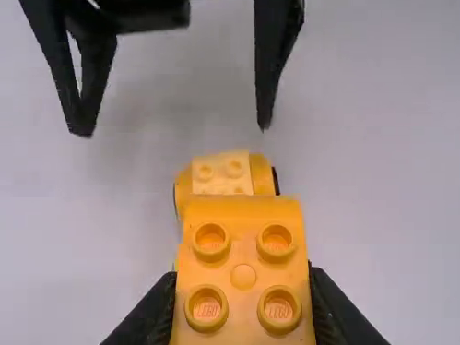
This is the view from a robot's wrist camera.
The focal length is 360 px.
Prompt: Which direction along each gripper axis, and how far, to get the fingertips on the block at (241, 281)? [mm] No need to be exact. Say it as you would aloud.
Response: one millimetre to the left; eleven millimetres up; eight millimetres back

